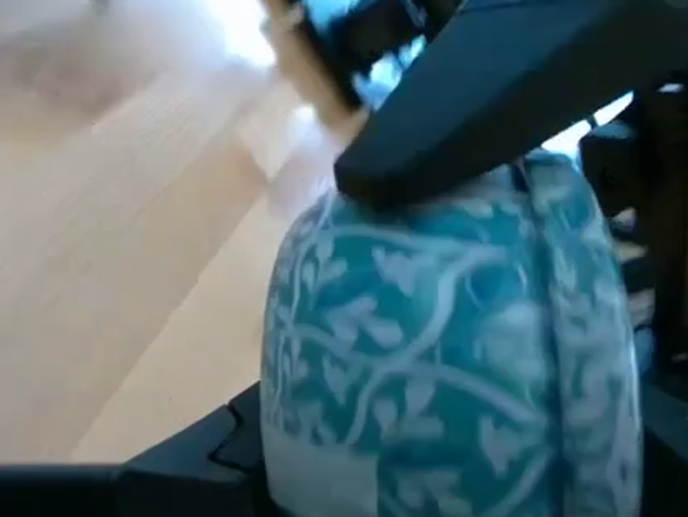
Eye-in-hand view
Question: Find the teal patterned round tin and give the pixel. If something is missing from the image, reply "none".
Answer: (x=453, y=364)

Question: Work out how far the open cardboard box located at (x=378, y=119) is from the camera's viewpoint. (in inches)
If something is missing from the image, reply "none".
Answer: none

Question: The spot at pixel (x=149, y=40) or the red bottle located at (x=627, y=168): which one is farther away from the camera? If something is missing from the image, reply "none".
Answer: none

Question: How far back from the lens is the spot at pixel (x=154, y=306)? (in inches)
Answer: 10.8

